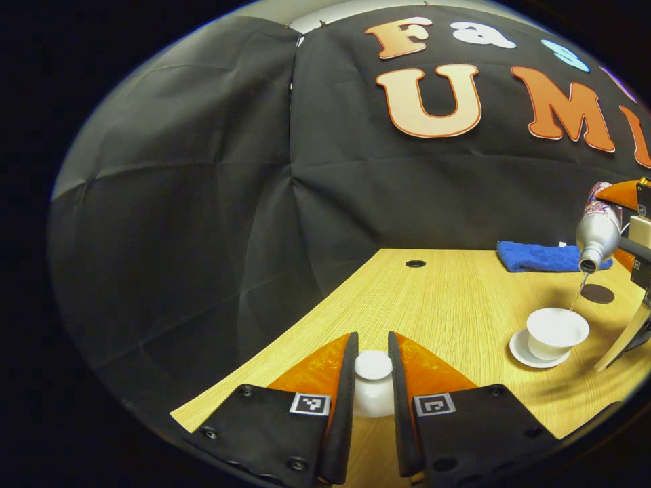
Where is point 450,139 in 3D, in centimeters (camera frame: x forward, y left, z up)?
(48.8, -34.6, 35.4)

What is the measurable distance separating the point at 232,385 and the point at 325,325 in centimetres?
18.2

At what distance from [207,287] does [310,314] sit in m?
0.283

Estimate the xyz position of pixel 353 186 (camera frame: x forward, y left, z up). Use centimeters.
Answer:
(66.9, -8.5, 21.1)

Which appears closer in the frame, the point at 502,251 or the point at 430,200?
the point at 502,251

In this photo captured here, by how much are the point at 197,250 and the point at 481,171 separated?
30.75 inches

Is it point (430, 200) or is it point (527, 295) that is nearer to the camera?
point (527, 295)

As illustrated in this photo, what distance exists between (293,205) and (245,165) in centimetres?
23.0

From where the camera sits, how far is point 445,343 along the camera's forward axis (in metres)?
0.229

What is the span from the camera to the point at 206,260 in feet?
1.523

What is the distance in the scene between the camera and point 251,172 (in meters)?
0.549

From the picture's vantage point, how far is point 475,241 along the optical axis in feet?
1.836

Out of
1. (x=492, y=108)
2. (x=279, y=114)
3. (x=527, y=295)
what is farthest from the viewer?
(x=279, y=114)

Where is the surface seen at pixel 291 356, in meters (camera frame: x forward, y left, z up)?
(0.252, 0.053, -0.167)

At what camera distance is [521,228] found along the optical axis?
45.5 cm

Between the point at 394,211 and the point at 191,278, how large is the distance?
611 millimetres

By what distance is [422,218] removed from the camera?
2.042 ft

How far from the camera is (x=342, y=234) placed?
0.731m

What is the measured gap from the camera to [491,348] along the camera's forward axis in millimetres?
187

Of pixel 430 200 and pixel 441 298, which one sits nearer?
pixel 441 298

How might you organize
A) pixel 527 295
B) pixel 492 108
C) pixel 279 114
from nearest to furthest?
1. pixel 527 295
2. pixel 492 108
3. pixel 279 114

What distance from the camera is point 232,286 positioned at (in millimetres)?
523

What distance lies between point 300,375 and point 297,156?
0.707 m
